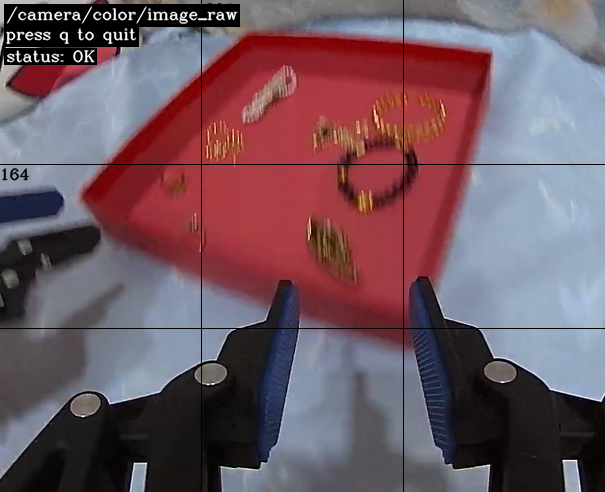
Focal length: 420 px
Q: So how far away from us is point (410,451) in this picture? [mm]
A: around 180 mm
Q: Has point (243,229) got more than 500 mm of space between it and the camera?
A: no
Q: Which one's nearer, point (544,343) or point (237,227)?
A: point (544,343)
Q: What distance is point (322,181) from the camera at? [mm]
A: around 303 mm
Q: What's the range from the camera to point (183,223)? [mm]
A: around 304 mm
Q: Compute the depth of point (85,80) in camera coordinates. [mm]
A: around 498 mm
